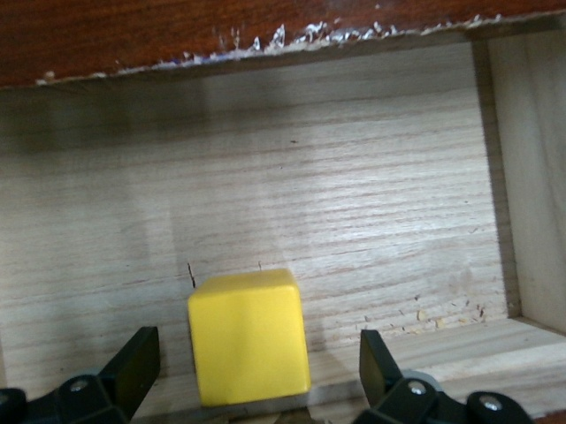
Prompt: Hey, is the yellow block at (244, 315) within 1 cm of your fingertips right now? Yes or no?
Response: No.

